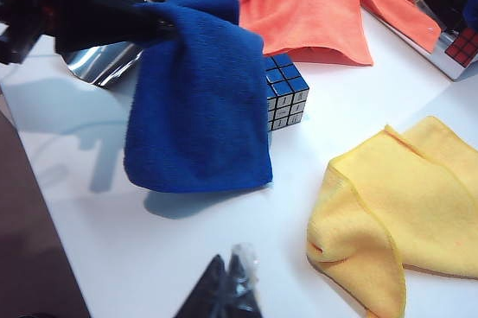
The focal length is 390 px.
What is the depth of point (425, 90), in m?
0.50
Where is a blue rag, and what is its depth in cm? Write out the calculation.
Pixel: (197, 134)
Endpoints: (135, 89), (266, 81)
Apparent size = sqrt((266 - 135)^2 + (89 - 81)^2) = 131 px
True size: about 10.7 cm
Depth = focal length * true size / apparent size = 390 * 10.7 / 131 = 31.9 cm
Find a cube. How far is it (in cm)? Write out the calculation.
Pixel: (288, 88)
Endpoints: (286, 54), (288, 124)
Apparent size = sqrt((288 - 286)^2 + (124 - 54)^2) = 70 px
True size: about 7.7 cm
Depth = focal length * true size / apparent size = 390 * 7.7 / 70 = 42.9 cm
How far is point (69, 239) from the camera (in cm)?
34.3
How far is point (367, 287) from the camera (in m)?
0.32
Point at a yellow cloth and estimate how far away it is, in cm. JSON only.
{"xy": [417, 199], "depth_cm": 36.8}
